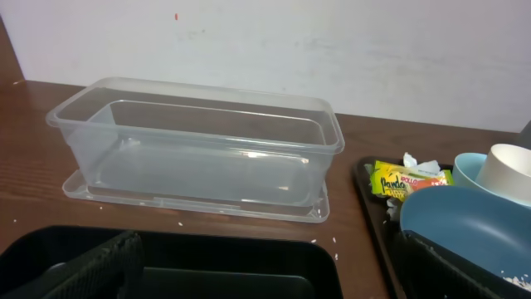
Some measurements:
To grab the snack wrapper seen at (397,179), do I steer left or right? right
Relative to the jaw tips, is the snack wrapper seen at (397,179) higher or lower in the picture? higher
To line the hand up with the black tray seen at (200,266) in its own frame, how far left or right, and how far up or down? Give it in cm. left 6.3 cm; down 13.9 cm
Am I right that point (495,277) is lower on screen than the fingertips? yes
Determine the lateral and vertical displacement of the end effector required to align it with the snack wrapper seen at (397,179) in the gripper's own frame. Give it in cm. right 16.9 cm; down 11.5 cm
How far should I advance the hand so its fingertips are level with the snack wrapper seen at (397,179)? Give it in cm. 22.5 cm
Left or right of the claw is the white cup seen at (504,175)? right
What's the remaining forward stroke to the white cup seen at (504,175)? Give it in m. 0.204 m
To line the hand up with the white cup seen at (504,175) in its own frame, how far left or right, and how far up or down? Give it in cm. right 28.5 cm; down 9.6 cm
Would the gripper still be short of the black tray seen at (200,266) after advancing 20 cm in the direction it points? no
